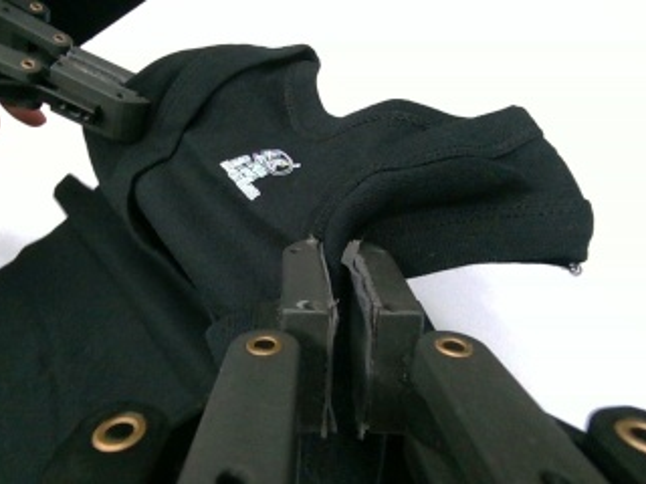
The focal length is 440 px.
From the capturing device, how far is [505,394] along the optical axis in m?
0.06

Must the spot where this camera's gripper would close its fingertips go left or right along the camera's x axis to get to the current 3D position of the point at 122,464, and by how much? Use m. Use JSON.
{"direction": "left", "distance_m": 0.022}

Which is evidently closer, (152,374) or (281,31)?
(152,374)

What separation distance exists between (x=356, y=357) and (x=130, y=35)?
18.28 inches

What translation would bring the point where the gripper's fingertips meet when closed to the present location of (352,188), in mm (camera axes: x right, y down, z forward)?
(8, -20, 3)

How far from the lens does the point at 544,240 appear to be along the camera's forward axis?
0.10 m

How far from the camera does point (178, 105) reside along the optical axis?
187mm

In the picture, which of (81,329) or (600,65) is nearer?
(81,329)

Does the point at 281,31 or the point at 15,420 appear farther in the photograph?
the point at 281,31

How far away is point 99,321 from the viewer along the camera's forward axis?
0.25 meters

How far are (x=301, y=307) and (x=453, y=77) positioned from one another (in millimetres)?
269

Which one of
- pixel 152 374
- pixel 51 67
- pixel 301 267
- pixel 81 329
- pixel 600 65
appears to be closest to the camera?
pixel 301 267

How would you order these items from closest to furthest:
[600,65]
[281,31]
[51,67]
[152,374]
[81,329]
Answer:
[51,67], [152,374], [81,329], [600,65], [281,31]

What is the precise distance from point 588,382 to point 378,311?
6.17 inches

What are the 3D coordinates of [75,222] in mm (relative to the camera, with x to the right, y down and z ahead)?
(-166, -13, 281)

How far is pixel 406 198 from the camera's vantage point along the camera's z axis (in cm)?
10.5

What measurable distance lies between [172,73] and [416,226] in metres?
0.14

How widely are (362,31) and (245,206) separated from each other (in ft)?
0.84

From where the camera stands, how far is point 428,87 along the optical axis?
0.982 feet

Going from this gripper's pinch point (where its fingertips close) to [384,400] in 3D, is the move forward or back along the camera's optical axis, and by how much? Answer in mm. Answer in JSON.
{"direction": "back", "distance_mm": 34}

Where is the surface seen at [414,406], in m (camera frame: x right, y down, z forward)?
(0.014, 0.026, 0.070)

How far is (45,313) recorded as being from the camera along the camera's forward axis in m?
0.26

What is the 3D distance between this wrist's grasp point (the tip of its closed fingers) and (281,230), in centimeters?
2.6

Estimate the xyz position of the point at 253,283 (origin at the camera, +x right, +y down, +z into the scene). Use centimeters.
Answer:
(-2.1, 1.2, 13.1)

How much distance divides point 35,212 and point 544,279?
345mm

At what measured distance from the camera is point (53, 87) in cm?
17.8

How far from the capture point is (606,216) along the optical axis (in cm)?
22.6
